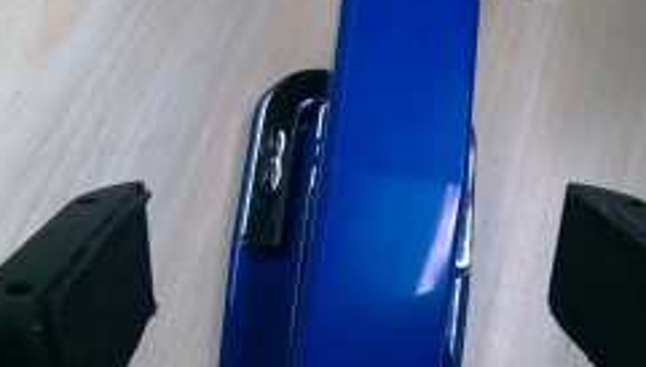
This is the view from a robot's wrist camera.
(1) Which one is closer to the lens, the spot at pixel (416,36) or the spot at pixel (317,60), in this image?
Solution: spot at pixel (416,36)
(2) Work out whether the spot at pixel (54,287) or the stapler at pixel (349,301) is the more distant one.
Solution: stapler at pixel (349,301)
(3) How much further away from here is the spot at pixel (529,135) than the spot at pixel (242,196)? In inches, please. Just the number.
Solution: 1.0
